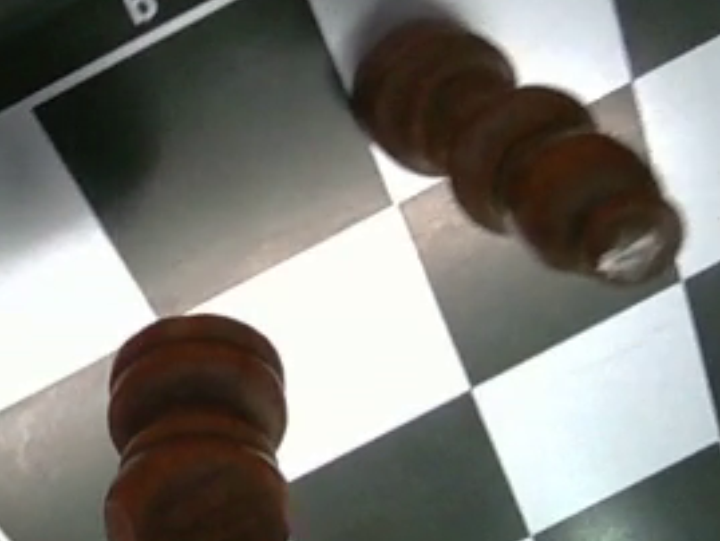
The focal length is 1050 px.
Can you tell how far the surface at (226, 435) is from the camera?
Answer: 8.9 cm
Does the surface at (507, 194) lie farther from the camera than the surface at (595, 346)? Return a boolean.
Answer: false
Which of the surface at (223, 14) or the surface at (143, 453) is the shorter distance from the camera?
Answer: the surface at (143, 453)
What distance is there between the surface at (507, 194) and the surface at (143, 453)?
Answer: 3.9 cm
